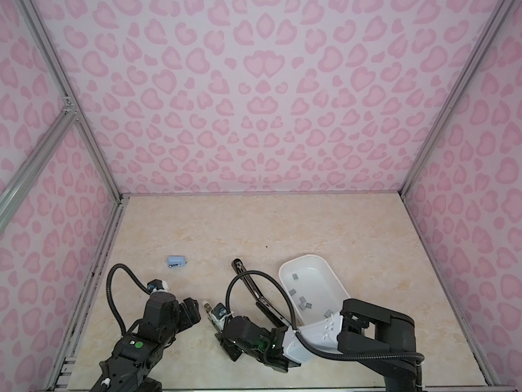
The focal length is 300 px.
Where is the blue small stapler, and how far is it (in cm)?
(173, 262), 100.4 cm
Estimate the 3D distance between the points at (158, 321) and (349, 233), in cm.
75.7
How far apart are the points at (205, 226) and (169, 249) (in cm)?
15.6
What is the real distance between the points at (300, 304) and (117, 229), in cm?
72.5
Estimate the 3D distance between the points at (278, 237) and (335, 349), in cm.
59.1
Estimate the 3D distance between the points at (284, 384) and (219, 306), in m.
0.27
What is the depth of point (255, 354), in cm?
70.2
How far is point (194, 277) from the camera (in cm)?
99.7
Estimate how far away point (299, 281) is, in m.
0.98
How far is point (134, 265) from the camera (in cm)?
103.1
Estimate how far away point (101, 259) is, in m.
1.07
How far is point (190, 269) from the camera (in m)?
1.02
